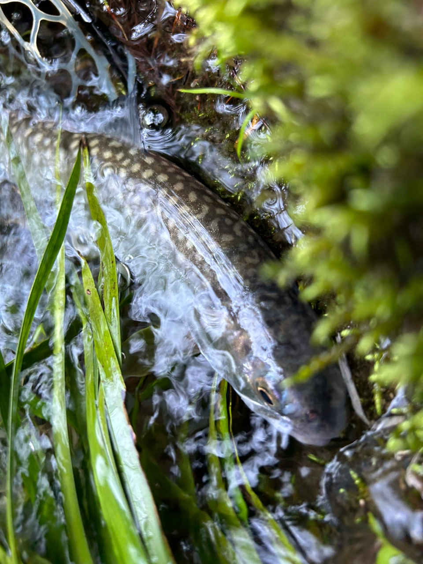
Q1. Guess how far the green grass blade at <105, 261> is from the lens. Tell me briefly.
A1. Depth: 0.201m.

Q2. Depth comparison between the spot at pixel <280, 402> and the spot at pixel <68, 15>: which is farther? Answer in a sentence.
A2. The spot at pixel <68, 15>, it's more distant.

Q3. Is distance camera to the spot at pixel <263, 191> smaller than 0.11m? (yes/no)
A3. No

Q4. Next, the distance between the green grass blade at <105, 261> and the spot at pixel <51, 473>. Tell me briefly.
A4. roughly 0.083m

